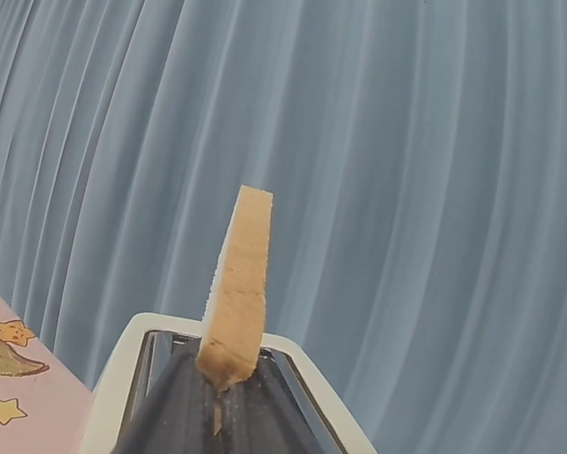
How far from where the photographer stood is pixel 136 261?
1.00m

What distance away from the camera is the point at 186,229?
2.952 ft

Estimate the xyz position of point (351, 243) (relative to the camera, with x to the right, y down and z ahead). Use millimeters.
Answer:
(138, 34, 734)

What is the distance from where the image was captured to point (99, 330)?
1051mm

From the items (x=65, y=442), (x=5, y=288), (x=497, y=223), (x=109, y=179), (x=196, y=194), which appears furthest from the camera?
(x=5, y=288)

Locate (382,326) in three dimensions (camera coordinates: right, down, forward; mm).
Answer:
(196, 197, 707)

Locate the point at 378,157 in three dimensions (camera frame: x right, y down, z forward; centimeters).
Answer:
(19.6, -13.7, 72.2)

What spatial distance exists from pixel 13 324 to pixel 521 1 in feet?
3.53

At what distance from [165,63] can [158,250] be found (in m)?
0.57

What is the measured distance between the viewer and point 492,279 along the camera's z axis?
2.125 ft

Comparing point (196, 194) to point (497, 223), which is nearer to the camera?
point (497, 223)

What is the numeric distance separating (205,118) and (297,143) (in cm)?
26.7

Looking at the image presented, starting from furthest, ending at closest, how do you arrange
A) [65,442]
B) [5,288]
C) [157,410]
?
1. [5,288]
2. [65,442]
3. [157,410]

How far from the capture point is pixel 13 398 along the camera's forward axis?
28.6 cm

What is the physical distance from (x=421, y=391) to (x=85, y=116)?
1.30 metres

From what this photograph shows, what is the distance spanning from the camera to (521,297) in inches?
23.87

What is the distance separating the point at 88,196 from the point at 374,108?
89.7 cm

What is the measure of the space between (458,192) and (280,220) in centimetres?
37.1

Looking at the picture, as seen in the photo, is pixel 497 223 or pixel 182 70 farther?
pixel 182 70

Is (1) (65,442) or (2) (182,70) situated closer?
(1) (65,442)

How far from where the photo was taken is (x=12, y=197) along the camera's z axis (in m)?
1.40

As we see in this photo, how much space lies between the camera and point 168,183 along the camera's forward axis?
39.08 inches

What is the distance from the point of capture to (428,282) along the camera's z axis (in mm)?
659
